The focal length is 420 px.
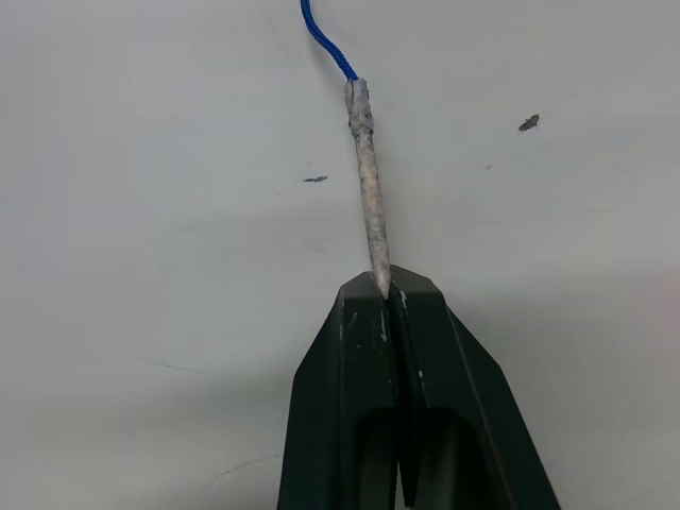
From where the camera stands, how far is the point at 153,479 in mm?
90

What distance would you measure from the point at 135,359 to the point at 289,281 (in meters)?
0.041

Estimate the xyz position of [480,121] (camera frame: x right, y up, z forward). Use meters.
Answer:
(0.039, 0.036, 0.114)

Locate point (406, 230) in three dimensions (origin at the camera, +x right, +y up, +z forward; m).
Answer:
(0.016, 0.005, 0.102)

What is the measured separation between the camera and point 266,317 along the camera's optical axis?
10.0 cm

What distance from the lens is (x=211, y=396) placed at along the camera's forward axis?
0.095m

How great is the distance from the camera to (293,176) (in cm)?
10.9

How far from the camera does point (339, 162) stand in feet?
0.356

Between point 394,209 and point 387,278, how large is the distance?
0.077 feet

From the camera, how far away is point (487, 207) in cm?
10.6

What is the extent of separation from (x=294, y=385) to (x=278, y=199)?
55mm

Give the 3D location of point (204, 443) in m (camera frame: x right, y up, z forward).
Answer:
(-0.030, -0.043, 0.092)

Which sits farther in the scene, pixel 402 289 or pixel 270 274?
pixel 270 274

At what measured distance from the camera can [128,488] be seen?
0.293 ft

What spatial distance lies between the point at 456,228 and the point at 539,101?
0.160 feet

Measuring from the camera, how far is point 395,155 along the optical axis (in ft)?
0.352

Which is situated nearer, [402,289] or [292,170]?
[402,289]

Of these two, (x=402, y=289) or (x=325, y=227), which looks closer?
(x=402, y=289)

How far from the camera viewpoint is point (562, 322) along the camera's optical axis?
0.098 meters

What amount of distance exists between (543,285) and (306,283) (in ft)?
0.189
